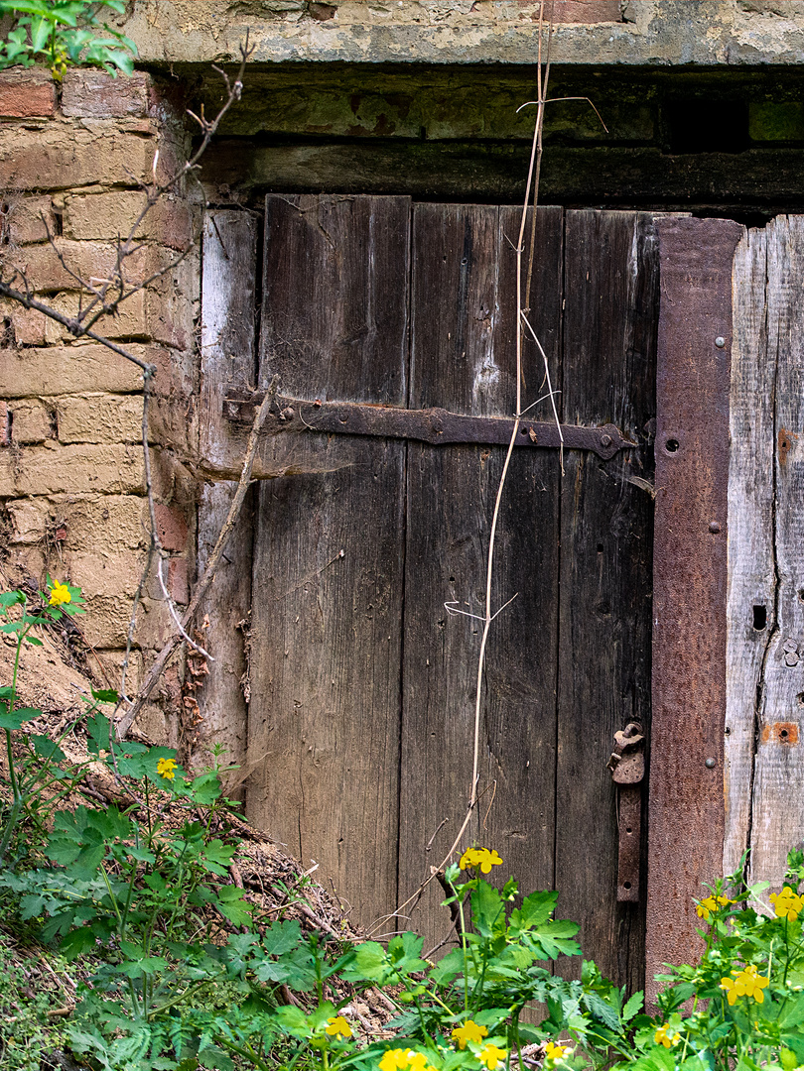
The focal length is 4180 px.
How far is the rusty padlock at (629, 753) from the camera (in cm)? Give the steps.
Edges: (629, 723), (630, 784)
True size ~ 9.8 cm
Size in the image = sqrt((630 - 629)**2 + (784 - 723)**2) = 61 px
Distance = focal length * true size / size in the image = 4180 * 9.8 / 61 = 671.5 cm
